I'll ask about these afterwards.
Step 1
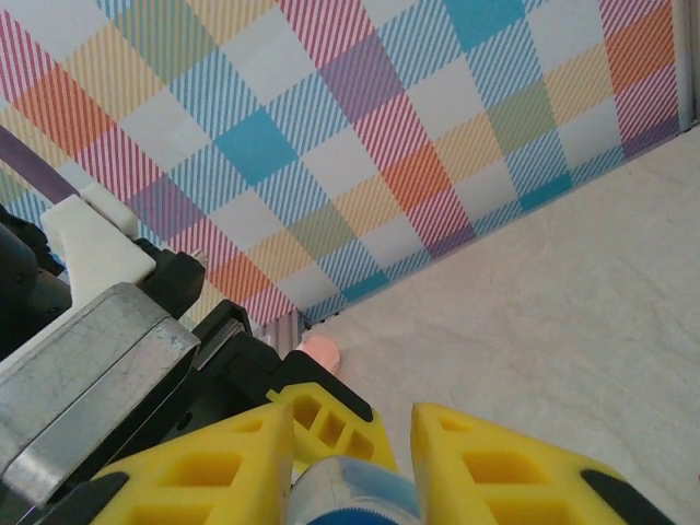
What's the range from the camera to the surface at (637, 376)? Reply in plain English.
The surface at (637, 376) sits about 43.4 cm away.
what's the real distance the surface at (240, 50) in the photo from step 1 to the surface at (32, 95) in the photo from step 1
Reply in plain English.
About 26.7 cm apart.
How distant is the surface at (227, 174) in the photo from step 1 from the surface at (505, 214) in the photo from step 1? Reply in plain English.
approx 46.2 cm
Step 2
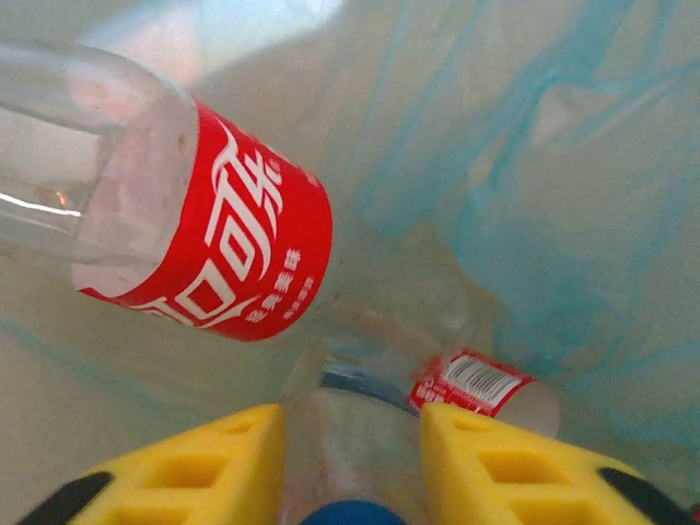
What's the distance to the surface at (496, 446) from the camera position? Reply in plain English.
That's 7.0 cm.
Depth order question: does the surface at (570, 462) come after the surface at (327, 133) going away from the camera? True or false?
false
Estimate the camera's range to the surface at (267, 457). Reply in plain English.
Estimated at 7.8 cm.
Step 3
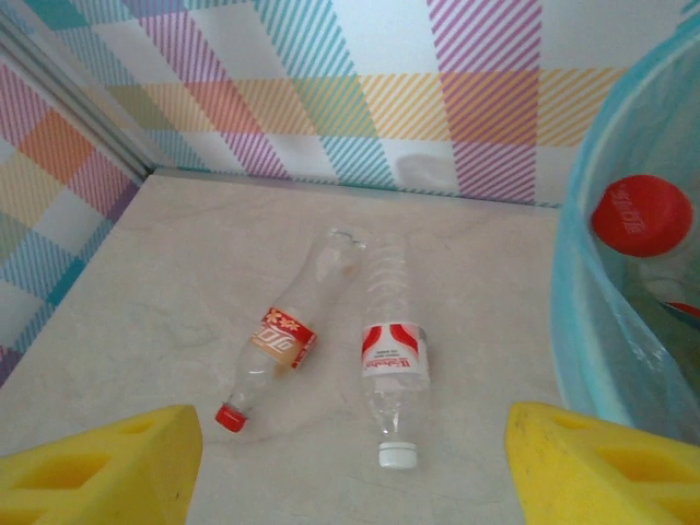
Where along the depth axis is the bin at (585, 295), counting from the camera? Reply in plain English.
Looks like 12.0 cm.
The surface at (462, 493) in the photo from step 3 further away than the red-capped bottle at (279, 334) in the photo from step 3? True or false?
false
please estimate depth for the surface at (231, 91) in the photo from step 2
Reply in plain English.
The surface at (231, 91) in the photo from step 2 sits about 30.5 cm away.
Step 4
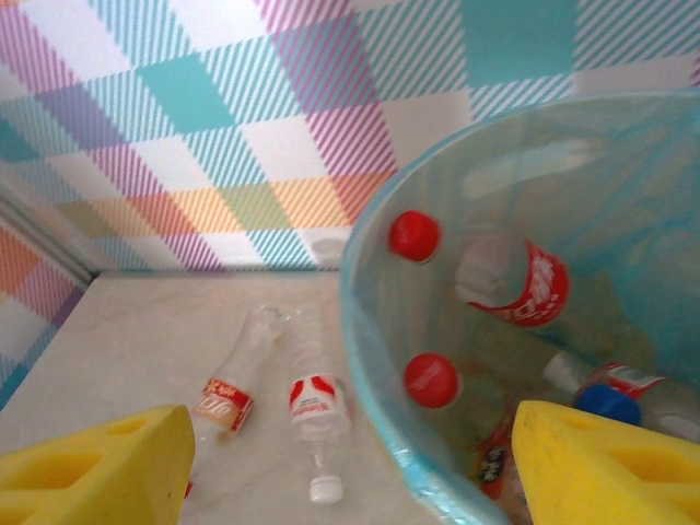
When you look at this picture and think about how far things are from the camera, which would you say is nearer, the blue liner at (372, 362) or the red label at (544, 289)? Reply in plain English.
the blue liner
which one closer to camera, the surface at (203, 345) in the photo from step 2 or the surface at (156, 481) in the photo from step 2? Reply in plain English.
The surface at (156, 481) in the photo from step 2, I think.
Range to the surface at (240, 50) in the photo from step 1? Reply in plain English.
The depth is 53.0 cm.
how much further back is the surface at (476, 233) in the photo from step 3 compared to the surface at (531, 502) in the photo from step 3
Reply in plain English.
Around 41.0 cm, I think.
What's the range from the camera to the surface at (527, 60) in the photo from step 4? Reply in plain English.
I'd estimate 36.9 cm.
